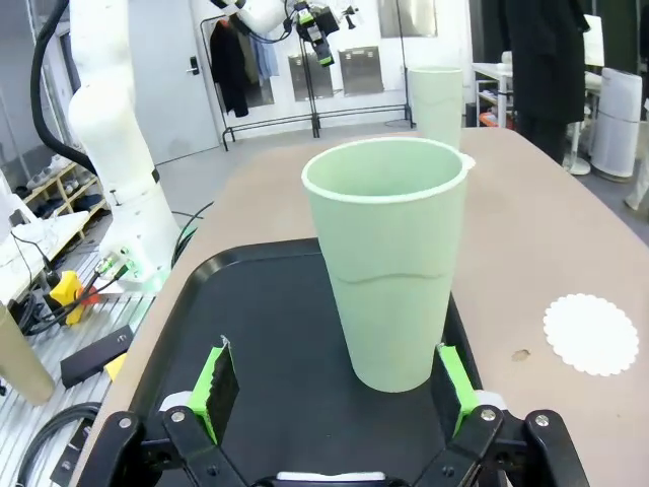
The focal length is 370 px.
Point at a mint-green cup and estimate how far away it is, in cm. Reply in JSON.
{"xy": [390, 230], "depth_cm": 16.0}
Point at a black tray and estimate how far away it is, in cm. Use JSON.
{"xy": [305, 416], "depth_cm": 24.1}
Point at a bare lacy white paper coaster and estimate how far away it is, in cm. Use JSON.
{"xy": [591, 334], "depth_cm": 25.2}
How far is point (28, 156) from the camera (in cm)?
235.9
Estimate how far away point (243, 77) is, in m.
3.50
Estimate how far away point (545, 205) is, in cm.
43.0
